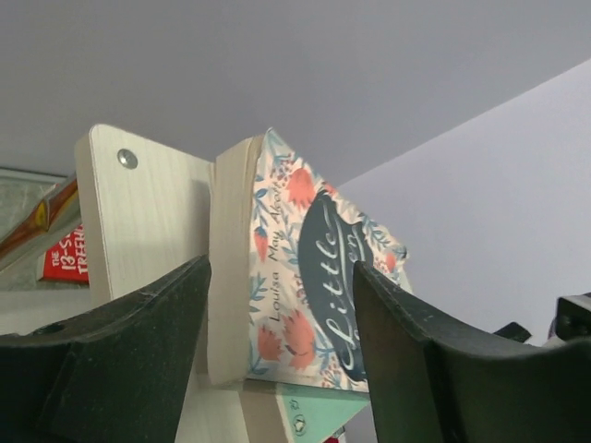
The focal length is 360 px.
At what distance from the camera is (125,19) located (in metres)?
0.330

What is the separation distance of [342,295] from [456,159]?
2.307 feet

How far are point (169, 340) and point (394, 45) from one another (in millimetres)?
506

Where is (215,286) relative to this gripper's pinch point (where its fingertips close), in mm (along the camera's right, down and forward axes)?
(-31, 12, 19)

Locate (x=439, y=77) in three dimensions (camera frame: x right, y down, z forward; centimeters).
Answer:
(24.1, -24.5, 59.8)

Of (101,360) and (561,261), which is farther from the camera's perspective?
(561,261)

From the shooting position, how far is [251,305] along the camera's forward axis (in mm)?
155

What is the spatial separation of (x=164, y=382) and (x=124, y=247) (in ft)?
0.292

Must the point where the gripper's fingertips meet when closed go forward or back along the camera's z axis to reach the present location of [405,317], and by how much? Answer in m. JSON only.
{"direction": "back", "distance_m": 0.063}

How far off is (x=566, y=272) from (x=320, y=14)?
2.237 feet

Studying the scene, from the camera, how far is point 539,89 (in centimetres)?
74.5

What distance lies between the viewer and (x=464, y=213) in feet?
2.629

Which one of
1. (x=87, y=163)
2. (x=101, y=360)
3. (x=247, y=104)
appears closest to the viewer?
(x=101, y=360)

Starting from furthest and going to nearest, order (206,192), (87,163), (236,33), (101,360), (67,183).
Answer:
(236,33)
(206,192)
(67,183)
(87,163)
(101,360)

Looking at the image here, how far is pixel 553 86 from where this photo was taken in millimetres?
733

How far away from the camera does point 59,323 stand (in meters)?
0.080

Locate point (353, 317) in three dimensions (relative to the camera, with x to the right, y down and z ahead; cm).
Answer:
(3.8, 6.1, 23.2)

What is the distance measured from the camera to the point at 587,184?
0.699m

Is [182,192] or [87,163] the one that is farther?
[182,192]

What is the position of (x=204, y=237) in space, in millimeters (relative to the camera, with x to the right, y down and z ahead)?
(-55, 8, 221)

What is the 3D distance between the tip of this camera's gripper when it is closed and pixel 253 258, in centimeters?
2.2

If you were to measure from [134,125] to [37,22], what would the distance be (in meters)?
0.186

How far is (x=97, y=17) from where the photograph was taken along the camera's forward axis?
321 mm

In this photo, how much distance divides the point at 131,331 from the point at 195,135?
0.511 meters

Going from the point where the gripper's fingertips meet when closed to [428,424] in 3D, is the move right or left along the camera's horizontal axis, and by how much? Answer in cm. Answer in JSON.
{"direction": "right", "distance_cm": 3.1}

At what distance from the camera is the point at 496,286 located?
0.764 metres

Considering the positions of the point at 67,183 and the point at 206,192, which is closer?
the point at 67,183
